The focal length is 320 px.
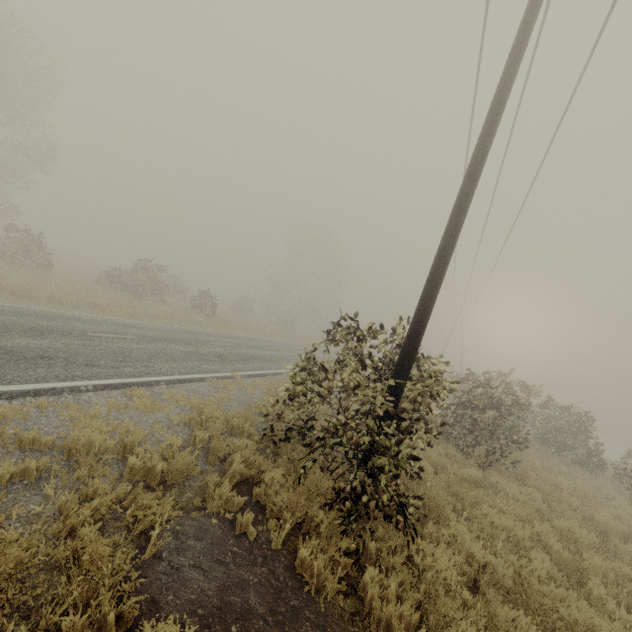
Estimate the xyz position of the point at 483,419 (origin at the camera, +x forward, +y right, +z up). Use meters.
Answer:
(10.34, 5.48, -3.38)

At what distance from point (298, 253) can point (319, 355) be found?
29.4m

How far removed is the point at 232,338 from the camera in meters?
19.9

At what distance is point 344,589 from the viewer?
4.17 m

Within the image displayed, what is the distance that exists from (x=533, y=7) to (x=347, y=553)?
8.91 m

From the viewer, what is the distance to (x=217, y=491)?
16.2ft

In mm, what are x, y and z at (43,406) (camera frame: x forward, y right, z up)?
(5613, -4833, -1605)

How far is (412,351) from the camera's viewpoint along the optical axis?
5141 mm

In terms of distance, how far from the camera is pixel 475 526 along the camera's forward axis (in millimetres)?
6508

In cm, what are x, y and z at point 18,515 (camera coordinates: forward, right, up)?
(353, -332, -223)

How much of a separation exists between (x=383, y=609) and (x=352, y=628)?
1.42 ft

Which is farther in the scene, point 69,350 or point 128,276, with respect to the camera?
point 128,276

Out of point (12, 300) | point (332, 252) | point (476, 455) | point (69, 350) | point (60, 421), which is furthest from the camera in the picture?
point (332, 252)

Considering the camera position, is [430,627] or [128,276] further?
[128,276]

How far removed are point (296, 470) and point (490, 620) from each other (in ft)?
11.5

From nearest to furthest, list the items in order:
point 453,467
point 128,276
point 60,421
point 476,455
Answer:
point 60,421, point 453,467, point 476,455, point 128,276

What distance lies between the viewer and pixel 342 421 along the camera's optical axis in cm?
485

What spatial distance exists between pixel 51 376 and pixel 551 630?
9.87m

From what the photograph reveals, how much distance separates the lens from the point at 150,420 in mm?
6633

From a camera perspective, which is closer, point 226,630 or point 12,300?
point 226,630

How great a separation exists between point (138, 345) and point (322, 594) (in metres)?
9.75

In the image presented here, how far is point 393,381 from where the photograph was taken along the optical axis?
498 centimetres
